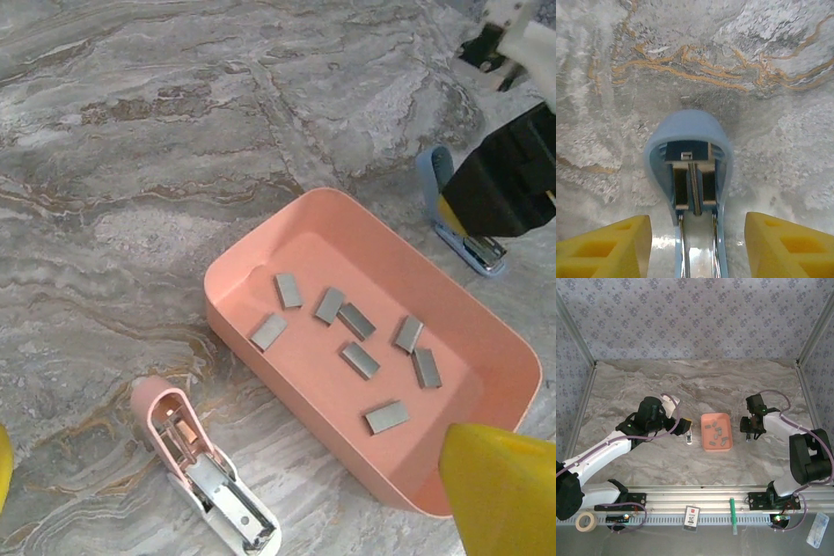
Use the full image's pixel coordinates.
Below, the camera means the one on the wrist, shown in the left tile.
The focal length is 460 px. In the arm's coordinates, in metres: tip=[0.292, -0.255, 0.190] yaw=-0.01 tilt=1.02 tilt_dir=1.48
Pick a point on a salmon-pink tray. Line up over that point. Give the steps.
Salmon-pink tray: pixel (236, 301)
Where the gripper would land: (179, 521)
Gap right in the image ≈ 0.032 m
Gap up in the image ≈ 0.131 m
Image right, in the arm's axes = (cos(yaw), sin(yaw)) = (cos(-0.01), sin(-0.01)) = (1.000, -0.010)
Image up, in the arm's axes = (-sin(yaw), cos(yaw)) = (0.010, 1.000)
Move = gap right · image right + gap up · image up = 0.032 · (1.000, -0.010) + 0.131 · (0.010, 1.000) = (0.033, 0.131) m
Goal = tip + move = (0.292, -0.255) + (0.033, 0.131) = (0.325, -0.124) m
Length of the move = √(0.033² + 0.131²) = 0.135 m
Lined up already (within 0.02 m)? 0.135 ≥ 0.02, so no
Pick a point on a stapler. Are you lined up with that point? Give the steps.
Stapler: pixel (483, 254)
Where the gripper would land: (179, 521)
Gap right in the image ≈ 0.222 m
Gap up in the image ≈ 0.183 m
Image right, in the arm's axes = (cos(yaw), sin(yaw)) = (cos(-0.01), sin(-0.01)) = (1.000, -0.010)
Image up, in the arm's axes = (-sin(yaw), cos(yaw)) = (0.010, 1.000)
Move = gap right · image right + gap up · image up = 0.222 · (1.000, -0.010) + 0.183 · (0.010, 1.000) = (0.224, 0.181) m
Goal = tip + move = (0.292, -0.255) + (0.224, 0.181) = (0.516, -0.074) m
Length of the move = √(0.224² + 0.181²) = 0.288 m
Lined up (within 0.02 m)? 0.288 ≥ 0.02, so no
